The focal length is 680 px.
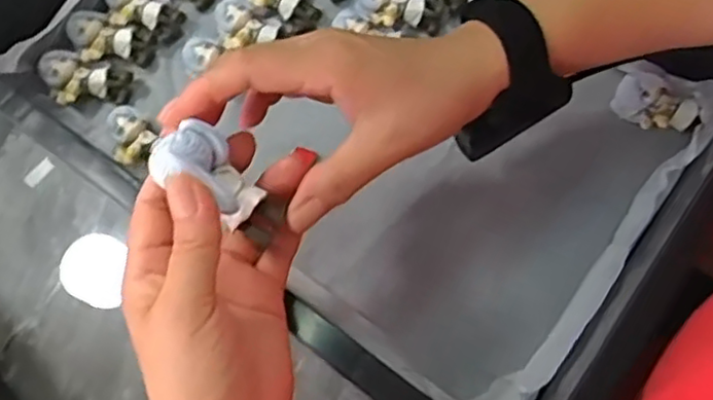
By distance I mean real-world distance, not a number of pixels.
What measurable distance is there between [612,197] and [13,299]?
1.299 ft

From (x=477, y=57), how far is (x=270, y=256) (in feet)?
0.451

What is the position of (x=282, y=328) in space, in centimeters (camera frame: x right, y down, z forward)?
(-3.4, 5.8, 30.7)

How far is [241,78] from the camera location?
29.4cm

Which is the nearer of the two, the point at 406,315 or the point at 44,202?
the point at 406,315

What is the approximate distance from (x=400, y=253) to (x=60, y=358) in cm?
22.6

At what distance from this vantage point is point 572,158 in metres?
0.449

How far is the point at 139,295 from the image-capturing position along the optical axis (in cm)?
27.8

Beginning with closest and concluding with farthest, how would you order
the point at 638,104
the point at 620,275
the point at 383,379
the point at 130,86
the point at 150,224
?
the point at 150,224
the point at 383,379
the point at 620,275
the point at 638,104
the point at 130,86

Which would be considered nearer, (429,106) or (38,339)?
(429,106)

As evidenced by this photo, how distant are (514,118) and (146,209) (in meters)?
0.210

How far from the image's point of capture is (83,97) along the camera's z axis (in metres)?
0.479

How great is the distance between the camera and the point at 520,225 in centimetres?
43.8

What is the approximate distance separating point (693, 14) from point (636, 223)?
12.3cm

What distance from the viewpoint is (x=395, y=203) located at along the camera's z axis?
43.9cm

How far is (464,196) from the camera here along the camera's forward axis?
44.2cm

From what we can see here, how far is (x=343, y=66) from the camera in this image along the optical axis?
30.2 centimetres

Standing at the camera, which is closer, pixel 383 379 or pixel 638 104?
pixel 383 379

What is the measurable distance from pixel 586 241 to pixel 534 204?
0.133 ft

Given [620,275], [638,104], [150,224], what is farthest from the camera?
[638,104]

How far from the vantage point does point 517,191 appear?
1.456 ft

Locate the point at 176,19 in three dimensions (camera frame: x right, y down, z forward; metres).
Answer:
(-0.132, -0.133, 0.502)

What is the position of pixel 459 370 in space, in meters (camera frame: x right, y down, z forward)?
(0.064, 0.106, 0.416)
